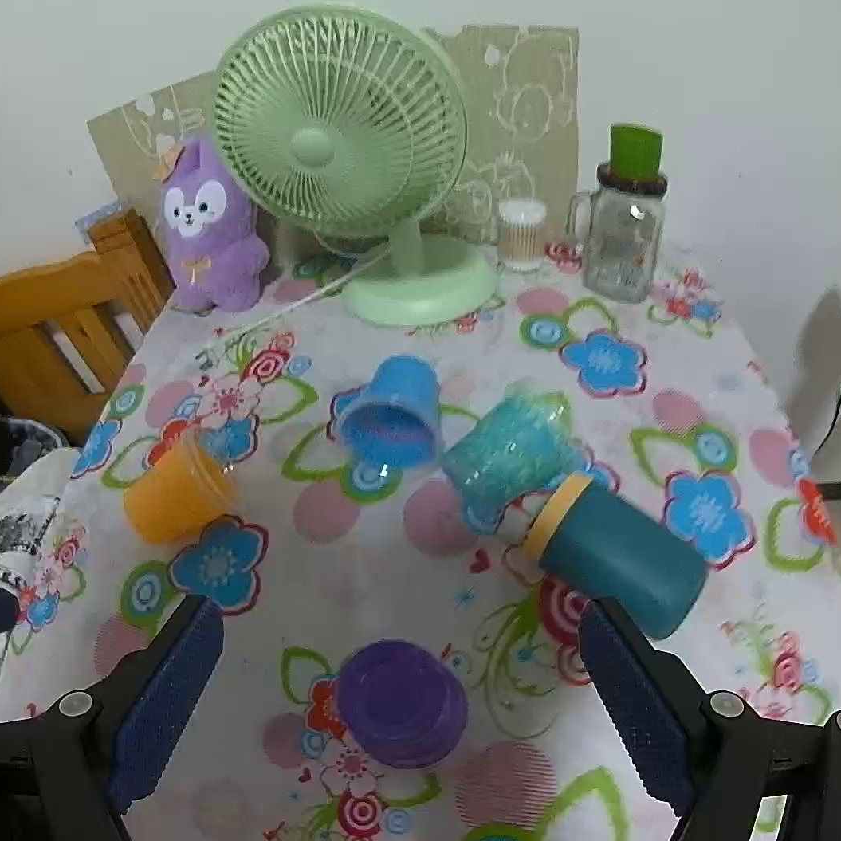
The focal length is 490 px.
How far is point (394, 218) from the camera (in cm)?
37.2
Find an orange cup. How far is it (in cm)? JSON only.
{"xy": [184, 493], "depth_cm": 32.9}
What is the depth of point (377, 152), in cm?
30.1
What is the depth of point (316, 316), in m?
0.524
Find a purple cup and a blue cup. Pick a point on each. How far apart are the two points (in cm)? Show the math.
Purple cup: at (401, 705), depth ~ 20.3 cm
Blue cup: at (387, 424), depth ~ 40.1 cm
Offset across the image ~ 14.3 cm
Depth offset = 40.1 - 20.3 = 19.8 cm
Straight-line distance = sqrt(offset across the image**2 + depth offset**2) = sqrt(14.3**2 + 19.8**2) = 24.4 cm
